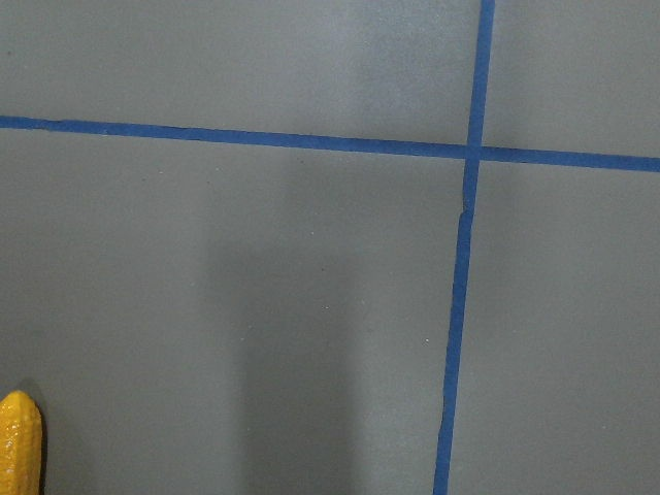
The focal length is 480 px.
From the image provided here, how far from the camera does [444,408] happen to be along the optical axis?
0.350 meters

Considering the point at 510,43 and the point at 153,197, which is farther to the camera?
the point at 153,197

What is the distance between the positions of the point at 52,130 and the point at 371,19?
0.270 m

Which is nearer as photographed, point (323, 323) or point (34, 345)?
point (323, 323)

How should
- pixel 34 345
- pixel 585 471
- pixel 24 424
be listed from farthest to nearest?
1. pixel 34 345
2. pixel 24 424
3. pixel 585 471

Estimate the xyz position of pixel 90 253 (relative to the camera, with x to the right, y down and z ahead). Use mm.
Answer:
(-193, 6, 383)

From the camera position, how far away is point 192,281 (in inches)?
14.66

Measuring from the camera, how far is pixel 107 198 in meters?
0.381

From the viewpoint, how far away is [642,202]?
0.334m

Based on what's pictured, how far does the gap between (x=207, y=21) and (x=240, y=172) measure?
0.398 feet

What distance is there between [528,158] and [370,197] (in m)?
0.116

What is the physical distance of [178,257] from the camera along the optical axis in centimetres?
37.4

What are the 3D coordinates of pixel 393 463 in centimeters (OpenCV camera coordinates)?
(4.6, 16.2, 35.4)

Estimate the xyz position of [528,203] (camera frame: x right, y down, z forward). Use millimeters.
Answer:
(142, -30, 343)

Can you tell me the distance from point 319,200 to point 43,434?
0.967 feet

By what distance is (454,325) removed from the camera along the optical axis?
349mm

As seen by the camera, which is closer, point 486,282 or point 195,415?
point 486,282

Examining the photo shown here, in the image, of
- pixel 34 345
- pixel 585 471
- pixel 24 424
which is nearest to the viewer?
pixel 585 471

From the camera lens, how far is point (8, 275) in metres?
0.391

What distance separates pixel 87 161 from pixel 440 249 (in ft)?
0.942

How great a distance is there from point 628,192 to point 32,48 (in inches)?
18.64

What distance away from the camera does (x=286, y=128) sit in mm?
363

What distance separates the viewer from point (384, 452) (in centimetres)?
35.5
